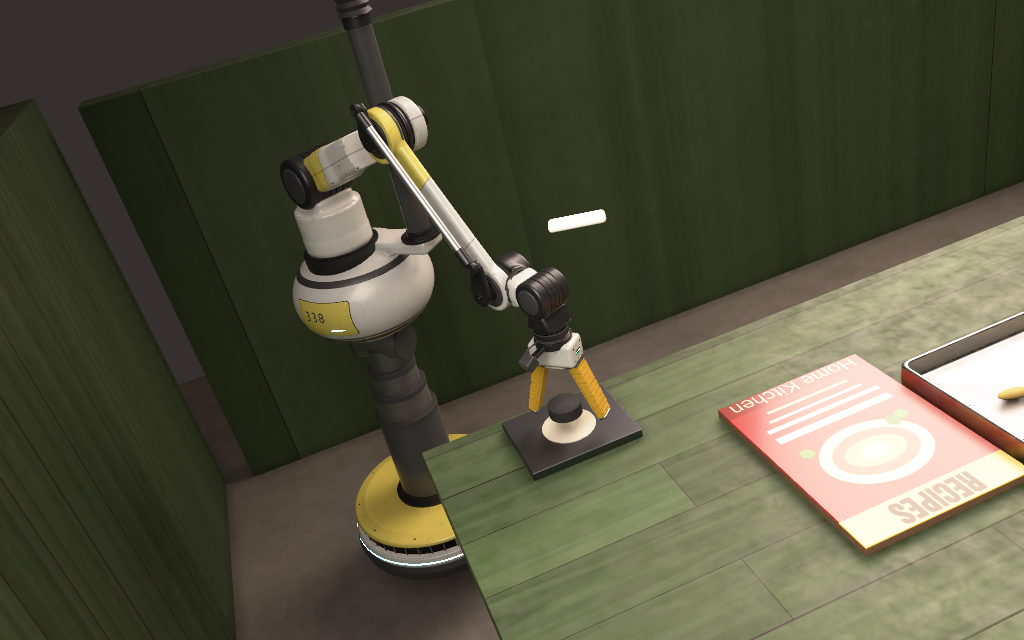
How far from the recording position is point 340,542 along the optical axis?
2607 mm

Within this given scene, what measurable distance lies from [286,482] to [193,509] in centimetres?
53.5

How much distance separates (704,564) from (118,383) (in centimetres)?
155.3

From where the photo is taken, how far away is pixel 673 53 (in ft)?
9.38

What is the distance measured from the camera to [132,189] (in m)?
2.47

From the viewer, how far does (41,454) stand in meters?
1.50

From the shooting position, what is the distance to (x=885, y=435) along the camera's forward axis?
55.36 inches

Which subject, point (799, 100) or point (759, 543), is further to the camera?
point (799, 100)

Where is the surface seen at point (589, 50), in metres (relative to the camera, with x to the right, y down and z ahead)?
(0.253, -0.878, 2.758)

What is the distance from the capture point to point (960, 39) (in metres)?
3.22

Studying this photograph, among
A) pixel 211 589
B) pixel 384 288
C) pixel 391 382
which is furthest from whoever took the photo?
pixel 211 589

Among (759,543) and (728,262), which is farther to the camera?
(728,262)

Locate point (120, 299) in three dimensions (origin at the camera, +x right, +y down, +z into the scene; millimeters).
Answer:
(-1141, -60, 2467)

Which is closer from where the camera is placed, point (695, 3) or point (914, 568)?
point (914, 568)

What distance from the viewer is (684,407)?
1.61 m

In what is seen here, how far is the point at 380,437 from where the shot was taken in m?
3.04

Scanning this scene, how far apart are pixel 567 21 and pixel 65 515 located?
2011mm

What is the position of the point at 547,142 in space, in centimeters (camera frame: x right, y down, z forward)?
(11.9, -59.6, 284.2)

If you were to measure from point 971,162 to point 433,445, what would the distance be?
8.724ft

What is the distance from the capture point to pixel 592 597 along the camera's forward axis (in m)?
1.27

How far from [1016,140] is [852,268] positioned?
95.9 cm

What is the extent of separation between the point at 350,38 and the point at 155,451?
123.9 cm

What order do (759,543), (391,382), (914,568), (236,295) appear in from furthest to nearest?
(236,295) → (391,382) → (759,543) → (914,568)
